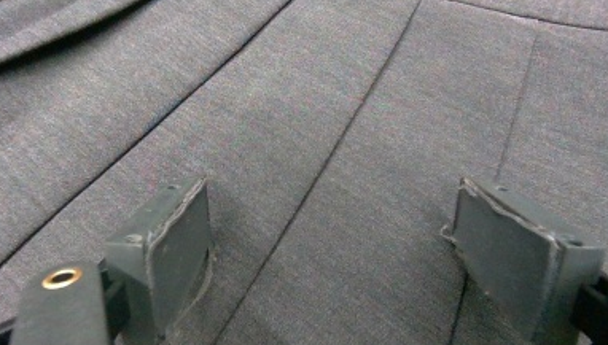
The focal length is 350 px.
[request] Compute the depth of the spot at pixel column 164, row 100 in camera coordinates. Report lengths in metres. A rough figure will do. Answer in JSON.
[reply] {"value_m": 0.13}
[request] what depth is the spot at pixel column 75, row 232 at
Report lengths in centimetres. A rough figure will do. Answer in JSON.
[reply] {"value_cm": 10}
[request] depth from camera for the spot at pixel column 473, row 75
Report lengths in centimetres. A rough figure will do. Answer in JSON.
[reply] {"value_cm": 14}
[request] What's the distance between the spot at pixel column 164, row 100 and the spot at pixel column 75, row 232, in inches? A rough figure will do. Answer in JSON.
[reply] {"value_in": 2}
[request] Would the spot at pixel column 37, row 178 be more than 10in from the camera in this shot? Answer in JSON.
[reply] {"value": false}
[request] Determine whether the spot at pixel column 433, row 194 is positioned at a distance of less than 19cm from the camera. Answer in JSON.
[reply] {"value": true}
